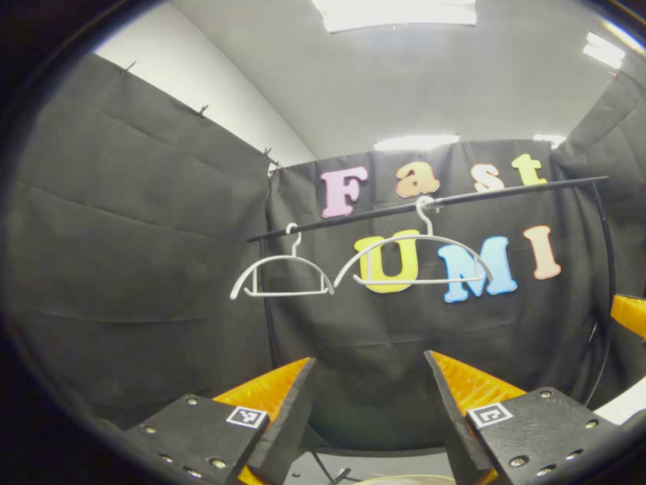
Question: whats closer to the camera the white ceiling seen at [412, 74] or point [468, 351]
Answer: point [468, 351]

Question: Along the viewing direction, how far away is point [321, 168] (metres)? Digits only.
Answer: 1.49

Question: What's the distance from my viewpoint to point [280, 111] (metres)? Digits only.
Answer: 2.70

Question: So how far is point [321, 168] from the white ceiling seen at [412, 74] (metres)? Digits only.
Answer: 1.85

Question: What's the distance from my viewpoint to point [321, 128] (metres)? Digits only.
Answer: 3.01

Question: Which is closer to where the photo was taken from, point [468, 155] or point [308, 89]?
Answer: point [468, 155]

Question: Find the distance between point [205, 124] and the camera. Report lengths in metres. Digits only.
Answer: 1.11

